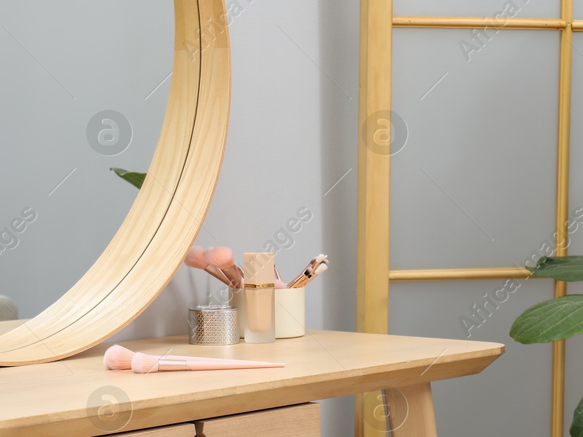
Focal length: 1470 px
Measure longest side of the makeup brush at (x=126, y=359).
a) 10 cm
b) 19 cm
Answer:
b) 19 cm
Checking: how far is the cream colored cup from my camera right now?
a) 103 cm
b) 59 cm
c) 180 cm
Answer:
c) 180 cm
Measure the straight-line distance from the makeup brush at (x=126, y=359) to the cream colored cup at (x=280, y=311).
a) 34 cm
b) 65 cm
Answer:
a) 34 cm
